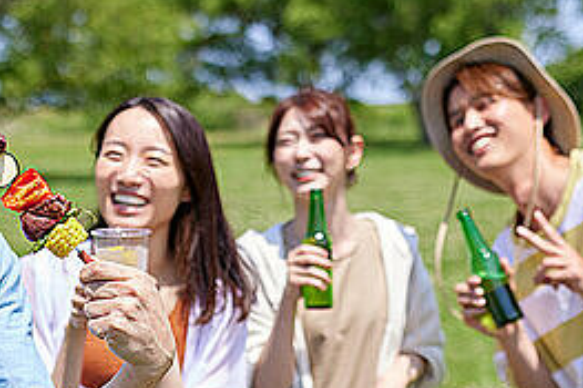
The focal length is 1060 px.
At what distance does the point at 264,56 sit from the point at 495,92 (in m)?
48.7

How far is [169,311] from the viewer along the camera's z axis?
3.28 meters

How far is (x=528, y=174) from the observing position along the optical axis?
3.72m

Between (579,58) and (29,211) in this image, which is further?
(579,58)

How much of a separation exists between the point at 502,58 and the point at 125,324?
221cm

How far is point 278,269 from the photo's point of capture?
13.0 ft

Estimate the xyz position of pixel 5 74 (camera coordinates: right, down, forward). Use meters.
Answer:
(-7.33, -3.06, 27.19)

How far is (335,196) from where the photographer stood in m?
4.08

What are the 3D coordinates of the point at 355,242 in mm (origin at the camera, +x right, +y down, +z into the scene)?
(245, 187, 4052)

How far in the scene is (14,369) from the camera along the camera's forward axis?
2.37 metres

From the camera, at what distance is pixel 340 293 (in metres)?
3.95

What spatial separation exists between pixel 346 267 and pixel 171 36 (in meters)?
28.5

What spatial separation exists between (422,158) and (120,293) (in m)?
33.1

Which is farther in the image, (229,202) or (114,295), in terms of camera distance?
(229,202)

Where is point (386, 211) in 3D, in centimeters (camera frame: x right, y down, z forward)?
(180, 34, 2009)

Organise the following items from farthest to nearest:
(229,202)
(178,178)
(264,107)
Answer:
(264,107) > (229,202) > (178,178)

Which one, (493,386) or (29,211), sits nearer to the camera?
(29,211)

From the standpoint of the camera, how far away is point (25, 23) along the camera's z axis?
90.1 feet

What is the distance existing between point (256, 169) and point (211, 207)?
2033 centimetres

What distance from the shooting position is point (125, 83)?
94.9ft

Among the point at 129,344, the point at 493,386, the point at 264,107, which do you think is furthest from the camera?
the point at 264,107

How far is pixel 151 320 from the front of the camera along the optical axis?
211 centimetres

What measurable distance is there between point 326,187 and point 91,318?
2.03 metres
